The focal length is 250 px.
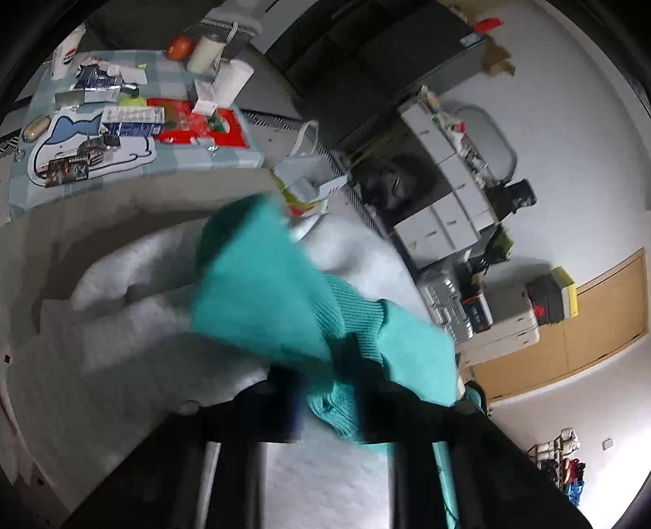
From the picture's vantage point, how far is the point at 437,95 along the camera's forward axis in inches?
48.20

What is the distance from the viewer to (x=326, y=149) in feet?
4.683

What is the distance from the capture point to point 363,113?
4.012ft

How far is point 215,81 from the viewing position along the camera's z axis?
14.52 inches

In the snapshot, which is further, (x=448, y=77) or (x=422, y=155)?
(x=422, y=155)

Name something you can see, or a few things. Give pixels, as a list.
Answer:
- pillow (156, 259)
- small table (184, 159)

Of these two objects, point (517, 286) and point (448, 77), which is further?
point (517, 286)

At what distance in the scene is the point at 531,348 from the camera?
1.484 meters

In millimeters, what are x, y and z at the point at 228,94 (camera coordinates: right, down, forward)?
(-204, -382, 395)

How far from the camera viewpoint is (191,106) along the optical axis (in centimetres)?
33.0

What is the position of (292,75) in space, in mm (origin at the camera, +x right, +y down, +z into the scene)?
(-242, -1454, 1381)

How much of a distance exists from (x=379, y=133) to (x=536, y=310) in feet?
4.769

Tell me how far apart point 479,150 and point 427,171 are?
398mm

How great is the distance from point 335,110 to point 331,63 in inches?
15.06

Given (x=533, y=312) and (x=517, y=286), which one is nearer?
(x=533, y=312)

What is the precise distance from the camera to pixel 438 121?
40.74 inches

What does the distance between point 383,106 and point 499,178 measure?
83.7 cm

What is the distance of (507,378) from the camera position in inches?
65.55
